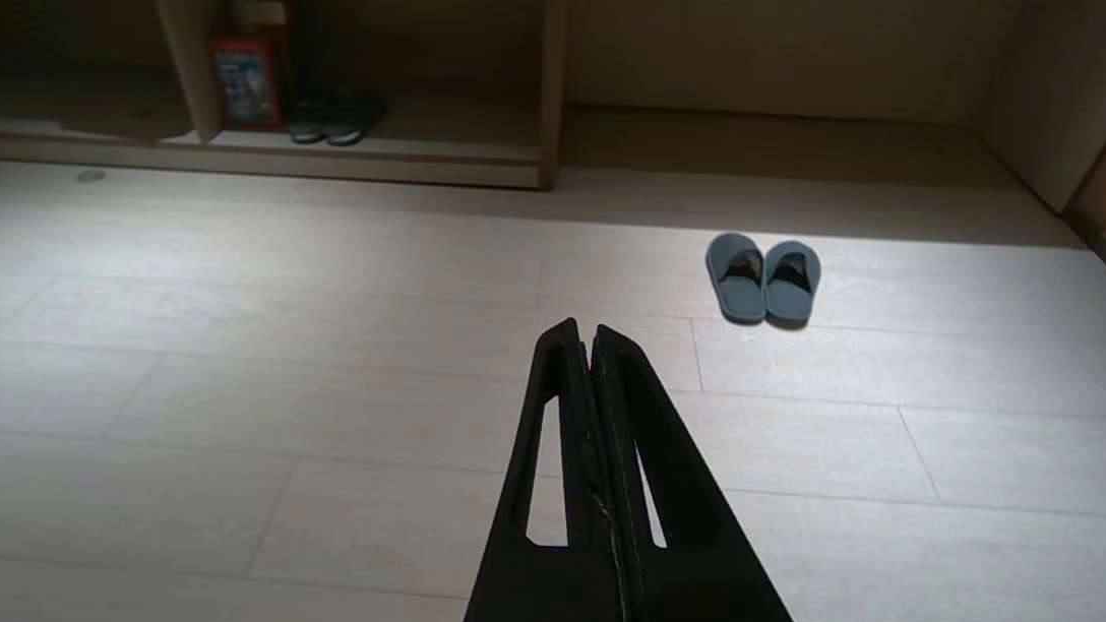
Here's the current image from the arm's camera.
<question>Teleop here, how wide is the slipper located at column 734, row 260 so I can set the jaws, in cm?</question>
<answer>Around 9.6cm across.</answer>
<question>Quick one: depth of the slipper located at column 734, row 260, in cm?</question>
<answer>Roughly 128.0cm.</answer>
